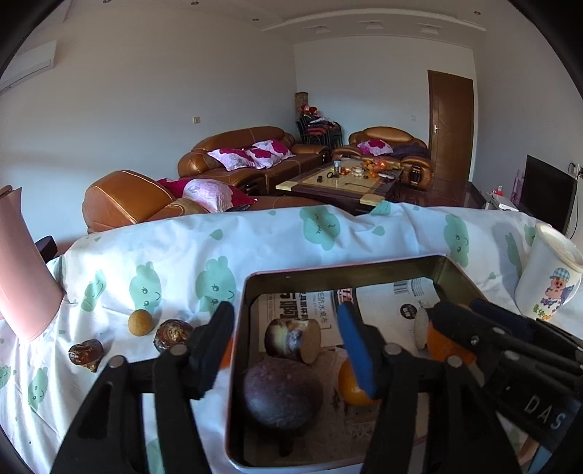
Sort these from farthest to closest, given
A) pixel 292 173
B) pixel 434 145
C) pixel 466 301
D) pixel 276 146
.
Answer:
pixel 434 145 > pixel 276 146 > pixel 292 173 > pixel 466 301

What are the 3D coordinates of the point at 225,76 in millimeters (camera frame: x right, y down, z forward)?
(-839, -2428, 2365)

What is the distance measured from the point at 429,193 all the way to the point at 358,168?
1.751 m

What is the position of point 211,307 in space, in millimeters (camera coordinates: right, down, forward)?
(-73, 58, 210)

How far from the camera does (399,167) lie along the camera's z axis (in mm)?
2028

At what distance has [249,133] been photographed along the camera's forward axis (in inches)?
110.39

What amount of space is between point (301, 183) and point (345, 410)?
5.365 ft

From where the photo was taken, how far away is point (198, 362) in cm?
7.2

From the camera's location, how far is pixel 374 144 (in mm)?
3007

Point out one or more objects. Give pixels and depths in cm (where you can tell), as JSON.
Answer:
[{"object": "small tan ball-shaped fruit", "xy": [140, 322], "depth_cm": 17.8}, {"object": "white cartoon cup", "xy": [550, 276]}, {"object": "pink pitcher", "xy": [22, 269]}, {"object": "dark purple passion fruit", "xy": [278, 395], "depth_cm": 9.8}, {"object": "metal tin", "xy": [346, 269], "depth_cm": 19.3}, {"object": "small orange", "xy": [351, 386]}]

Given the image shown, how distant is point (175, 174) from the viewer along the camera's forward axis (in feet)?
7.531

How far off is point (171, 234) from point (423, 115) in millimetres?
4419

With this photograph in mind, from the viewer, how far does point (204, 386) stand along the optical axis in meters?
0.070

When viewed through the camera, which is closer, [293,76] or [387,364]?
[387,364]

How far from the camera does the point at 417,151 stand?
108.42 inches

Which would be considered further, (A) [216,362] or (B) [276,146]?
(B) [276,146]

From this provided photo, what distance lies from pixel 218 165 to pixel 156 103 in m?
1.090

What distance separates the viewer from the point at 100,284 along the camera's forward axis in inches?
8.72
